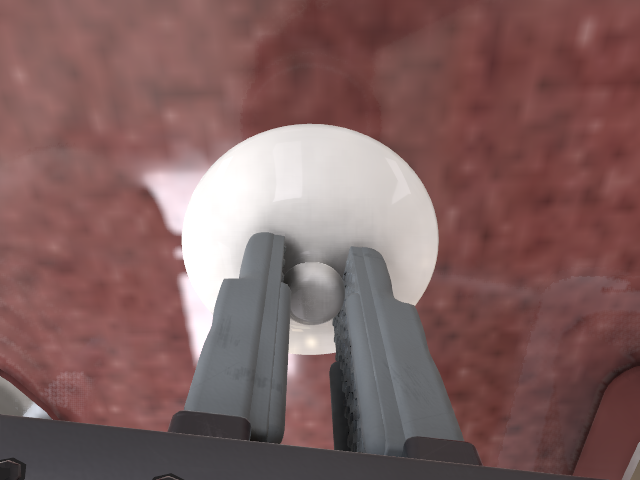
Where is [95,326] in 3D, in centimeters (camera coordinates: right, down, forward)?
(-12.5, 4.8, 27.2)

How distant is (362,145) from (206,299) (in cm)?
7.5

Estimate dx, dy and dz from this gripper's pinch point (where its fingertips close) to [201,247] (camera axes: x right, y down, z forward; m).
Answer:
(-0.035, -0.010, 0.005)

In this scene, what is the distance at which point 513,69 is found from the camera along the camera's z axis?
209 mm

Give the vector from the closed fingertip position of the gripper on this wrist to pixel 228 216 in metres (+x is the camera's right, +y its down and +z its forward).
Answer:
(-0.025, -0.020, -0.002)

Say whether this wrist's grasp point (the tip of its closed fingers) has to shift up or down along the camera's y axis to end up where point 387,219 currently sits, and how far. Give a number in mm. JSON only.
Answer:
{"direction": "up", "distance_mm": 19}

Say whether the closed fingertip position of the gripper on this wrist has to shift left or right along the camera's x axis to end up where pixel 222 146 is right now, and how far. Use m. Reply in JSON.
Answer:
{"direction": "left", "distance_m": 0.041}

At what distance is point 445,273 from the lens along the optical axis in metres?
0.26

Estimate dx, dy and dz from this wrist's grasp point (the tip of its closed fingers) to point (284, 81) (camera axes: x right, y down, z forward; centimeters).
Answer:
(-1.2, -8.0, 5.7)

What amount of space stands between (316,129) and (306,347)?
0.258 feet

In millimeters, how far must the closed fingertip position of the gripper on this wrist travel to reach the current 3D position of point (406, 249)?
33

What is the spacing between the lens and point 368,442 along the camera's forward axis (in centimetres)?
8.3

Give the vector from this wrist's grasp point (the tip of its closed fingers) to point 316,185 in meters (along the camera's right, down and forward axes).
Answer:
(0.002, -0.029, -0.008)

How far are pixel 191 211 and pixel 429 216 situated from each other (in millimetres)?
76

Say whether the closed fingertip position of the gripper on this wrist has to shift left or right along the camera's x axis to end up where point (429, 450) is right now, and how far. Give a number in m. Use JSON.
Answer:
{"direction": "right", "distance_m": 0.021}

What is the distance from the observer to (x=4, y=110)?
214 mm

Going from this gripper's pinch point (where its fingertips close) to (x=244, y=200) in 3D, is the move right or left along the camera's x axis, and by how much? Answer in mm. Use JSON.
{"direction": "left", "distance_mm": 20}

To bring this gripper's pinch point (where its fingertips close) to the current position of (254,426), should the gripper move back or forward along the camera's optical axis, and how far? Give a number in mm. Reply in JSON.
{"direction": "back", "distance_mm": 74}

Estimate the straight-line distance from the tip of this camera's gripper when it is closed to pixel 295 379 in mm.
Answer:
159

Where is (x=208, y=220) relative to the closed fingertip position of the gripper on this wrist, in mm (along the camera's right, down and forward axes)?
(-32, -18, 1)
